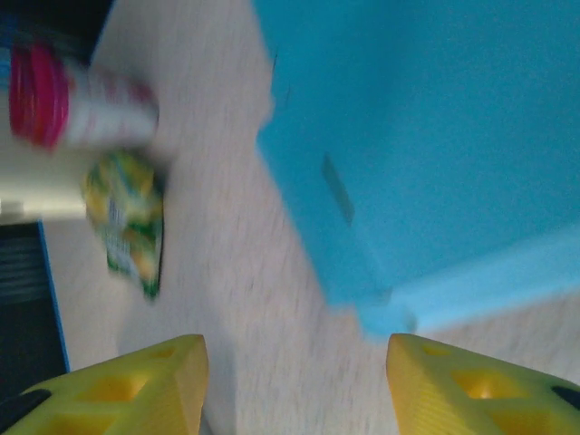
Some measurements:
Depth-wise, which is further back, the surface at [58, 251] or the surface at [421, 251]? surface at [58, 251]
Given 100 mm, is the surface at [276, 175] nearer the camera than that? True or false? False
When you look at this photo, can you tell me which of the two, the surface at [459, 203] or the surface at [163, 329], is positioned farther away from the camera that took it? surface at [163, 329]
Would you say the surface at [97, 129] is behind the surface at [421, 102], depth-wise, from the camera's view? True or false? True
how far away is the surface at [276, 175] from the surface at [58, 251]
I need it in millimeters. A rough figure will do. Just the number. 584
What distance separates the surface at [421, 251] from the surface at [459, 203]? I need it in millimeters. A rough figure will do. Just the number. 32
